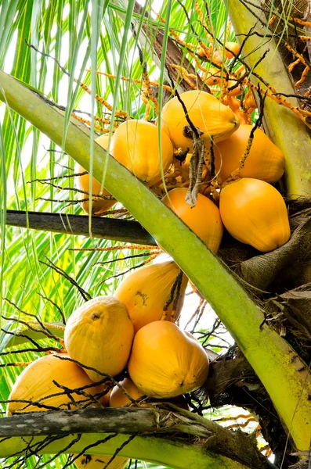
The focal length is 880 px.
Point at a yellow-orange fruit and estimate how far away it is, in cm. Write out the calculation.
Pixel: (45, 386)
Endpoints: (9, 396), (87, 375)
Size in the image = sqrt((87 - 9)^2 + (396 - 375)^2) = 81 px
Real size: about 19.0 cm
Distance from the camera = focal length * real size / size in the image = 880 * 19.0 / 81 = 206.4 cm
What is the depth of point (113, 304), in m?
2.048
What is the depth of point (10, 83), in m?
1.836
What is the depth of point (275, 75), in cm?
232.8
